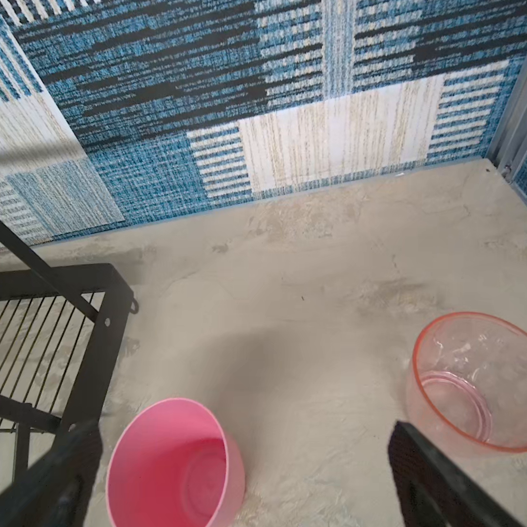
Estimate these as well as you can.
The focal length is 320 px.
1. Left or right: which lateral move takes the gripper toward the pink cup seen at (174,473)?
left
2. I need the gripper to get away from the pink cup seen at (174,473). In the image, should it go down or up?
up
3. Picture the gripper moving 23 cm forward the way it points: would its fingertips end up past the pink cup seen at (174,473)? Write 1 for yes and 0 for no.
1
